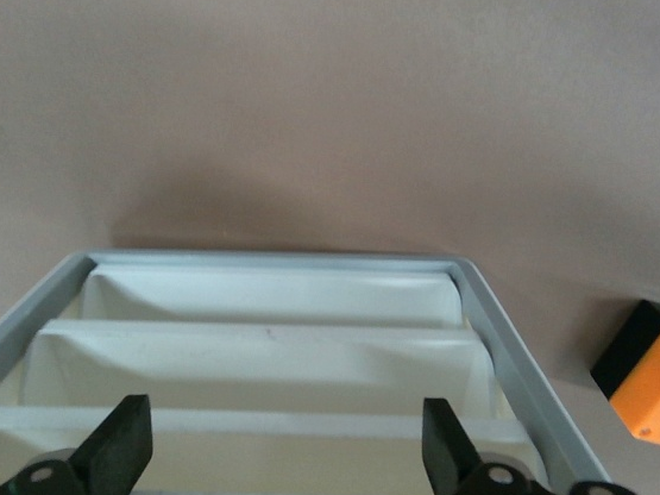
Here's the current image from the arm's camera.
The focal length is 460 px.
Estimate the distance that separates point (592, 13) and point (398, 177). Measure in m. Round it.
~0.14m

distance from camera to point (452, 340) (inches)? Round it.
~10in

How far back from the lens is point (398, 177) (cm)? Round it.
~31cm

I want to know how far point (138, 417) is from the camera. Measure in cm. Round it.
~14cm

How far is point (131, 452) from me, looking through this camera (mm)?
~134mm

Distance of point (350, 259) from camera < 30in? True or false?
true

